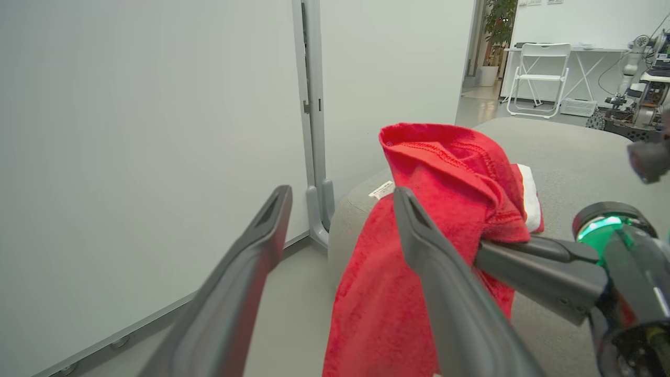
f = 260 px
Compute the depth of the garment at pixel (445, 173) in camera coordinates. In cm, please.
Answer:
15 cm, roughly.
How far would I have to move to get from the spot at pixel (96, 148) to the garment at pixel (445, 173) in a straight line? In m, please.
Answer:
My estimate is 0.53 m.
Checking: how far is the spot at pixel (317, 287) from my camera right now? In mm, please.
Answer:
About 708 mm from the camera.
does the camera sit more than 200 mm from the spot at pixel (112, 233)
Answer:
Yes.
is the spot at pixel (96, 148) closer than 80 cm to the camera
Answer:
Yes.
